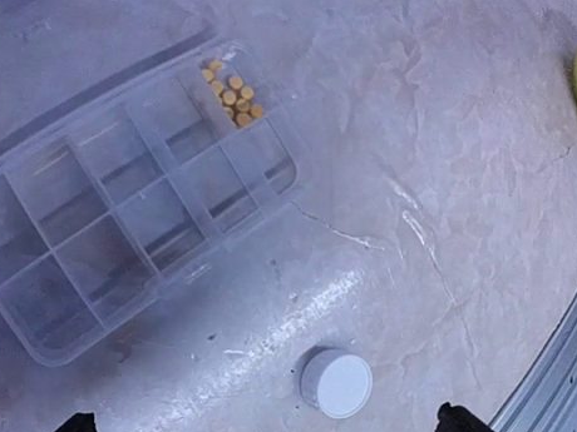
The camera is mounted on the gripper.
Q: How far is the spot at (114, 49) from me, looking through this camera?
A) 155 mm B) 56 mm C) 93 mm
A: A
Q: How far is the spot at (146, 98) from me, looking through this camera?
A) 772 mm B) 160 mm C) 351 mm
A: B
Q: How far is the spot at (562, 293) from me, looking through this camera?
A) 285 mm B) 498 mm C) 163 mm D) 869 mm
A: A
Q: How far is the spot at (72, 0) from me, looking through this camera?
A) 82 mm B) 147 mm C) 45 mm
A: B
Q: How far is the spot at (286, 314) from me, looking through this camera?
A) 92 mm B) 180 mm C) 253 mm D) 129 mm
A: B
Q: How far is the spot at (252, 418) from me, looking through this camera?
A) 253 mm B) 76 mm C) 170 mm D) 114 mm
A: C
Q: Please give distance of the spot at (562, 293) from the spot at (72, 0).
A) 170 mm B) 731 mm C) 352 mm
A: C
